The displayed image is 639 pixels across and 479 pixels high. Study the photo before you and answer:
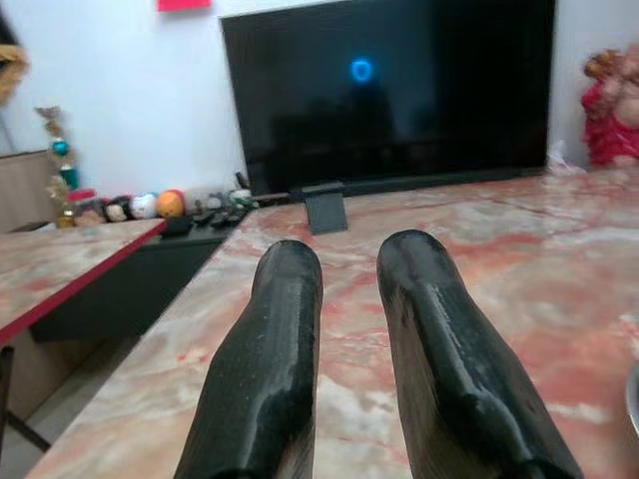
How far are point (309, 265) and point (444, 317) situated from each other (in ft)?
0.11

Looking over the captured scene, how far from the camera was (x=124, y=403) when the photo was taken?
13.29 inches

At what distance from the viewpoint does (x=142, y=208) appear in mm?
1596

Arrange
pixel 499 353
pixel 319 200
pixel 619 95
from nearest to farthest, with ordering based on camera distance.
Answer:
pixel 499 353 → pixel 319 200 → pixel 619 95

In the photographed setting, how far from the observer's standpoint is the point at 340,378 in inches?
12.99

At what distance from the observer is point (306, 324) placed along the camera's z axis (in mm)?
69

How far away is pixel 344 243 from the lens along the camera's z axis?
0.63 m

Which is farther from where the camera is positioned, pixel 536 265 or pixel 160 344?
pixel 536 265

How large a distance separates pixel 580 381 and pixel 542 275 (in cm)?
18.0

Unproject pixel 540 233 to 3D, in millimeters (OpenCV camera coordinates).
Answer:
(305, -6, 567)

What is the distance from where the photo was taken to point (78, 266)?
0.71m

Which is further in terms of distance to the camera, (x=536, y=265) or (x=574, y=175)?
(x=574, y=175)

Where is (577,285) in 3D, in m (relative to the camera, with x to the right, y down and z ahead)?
(0.264, 0.051, 0.419)

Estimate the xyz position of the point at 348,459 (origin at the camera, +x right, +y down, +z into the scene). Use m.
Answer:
(0.015, 0.142, 0.256)

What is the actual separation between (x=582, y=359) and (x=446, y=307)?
1.027 ft

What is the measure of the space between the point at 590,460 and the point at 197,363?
310mm

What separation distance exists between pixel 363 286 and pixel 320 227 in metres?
0.23

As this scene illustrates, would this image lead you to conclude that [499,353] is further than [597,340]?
No

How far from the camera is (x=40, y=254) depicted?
812 millimetres

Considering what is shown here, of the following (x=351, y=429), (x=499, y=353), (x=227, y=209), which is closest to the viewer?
(x=499, y=353)

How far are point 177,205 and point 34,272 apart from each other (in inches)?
36.63

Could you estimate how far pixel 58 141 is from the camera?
1.61 meters

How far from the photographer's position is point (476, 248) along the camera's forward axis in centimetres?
54.2
